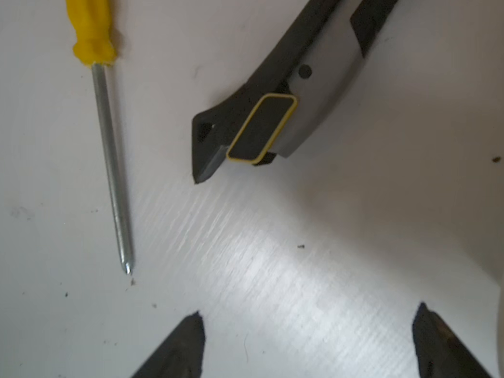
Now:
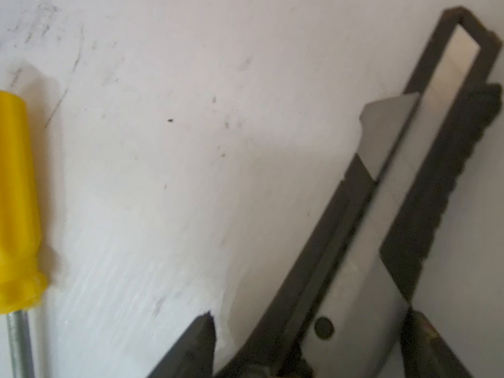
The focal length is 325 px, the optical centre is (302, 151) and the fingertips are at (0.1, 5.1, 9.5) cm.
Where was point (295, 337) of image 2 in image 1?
[285, 76]
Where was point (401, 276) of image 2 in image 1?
[361, 36]
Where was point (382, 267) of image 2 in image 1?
[350, 28]
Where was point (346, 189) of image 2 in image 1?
out of view
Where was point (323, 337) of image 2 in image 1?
[303, 77]
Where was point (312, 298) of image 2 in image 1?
[299, 51]
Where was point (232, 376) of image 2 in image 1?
[238, 99]
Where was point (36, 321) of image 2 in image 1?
[109, 77]
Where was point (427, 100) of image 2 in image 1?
out of view
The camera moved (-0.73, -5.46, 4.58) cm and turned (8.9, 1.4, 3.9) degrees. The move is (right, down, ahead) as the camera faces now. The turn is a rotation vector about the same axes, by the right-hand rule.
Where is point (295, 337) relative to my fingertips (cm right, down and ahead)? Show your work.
Match in image 1: (285, 76)
Lens distortion: small, but non-square pixels can throw off triangulation
Estimated depth ≈ 8.6 cm
Right of the camera ≈ -0.2 cm
Down from the camera ≈ 4.6 cm
From the fingertips = (right, down, depth) - fingertips = (-0.2, 4.6, 8.6) - (0.1, 5.1, 9.5) = (-0.3, -0.5, -0.9) cm
Between the fingers? yes
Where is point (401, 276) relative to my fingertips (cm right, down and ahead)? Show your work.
Match in image 1: (361, 36)
Lens distortion: small, but non-square pixels can throw off triangulation
Estimated depth ≈ 8.5 cm
Right of the camera ≈ 2.6 cm
Down from the camera ≈ 3.1 cm
From the fingertips = (right, down, depth) - fingertips = (2.6, 3.1, 8.5) - (0.1, 5.1, 9.5) = (2.5, -2.0, -1.0) cm
Between the fingers? no
